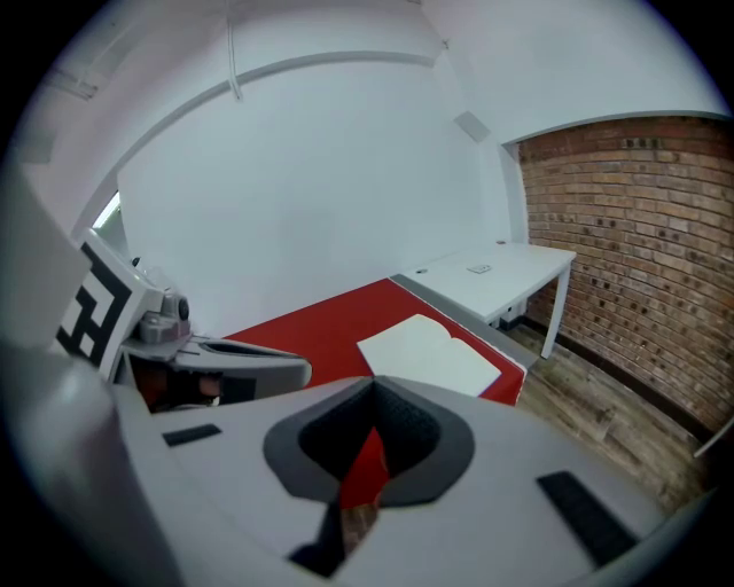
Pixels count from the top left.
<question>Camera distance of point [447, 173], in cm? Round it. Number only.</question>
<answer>89</answer>
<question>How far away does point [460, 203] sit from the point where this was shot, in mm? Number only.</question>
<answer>968</answer>
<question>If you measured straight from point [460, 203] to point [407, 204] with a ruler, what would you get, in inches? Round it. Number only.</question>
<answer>15</answer>
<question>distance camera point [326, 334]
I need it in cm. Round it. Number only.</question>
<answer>62</answer>
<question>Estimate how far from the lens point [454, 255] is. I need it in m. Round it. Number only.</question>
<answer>1.03</answer>
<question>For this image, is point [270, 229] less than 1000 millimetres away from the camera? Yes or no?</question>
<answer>yes</answer>
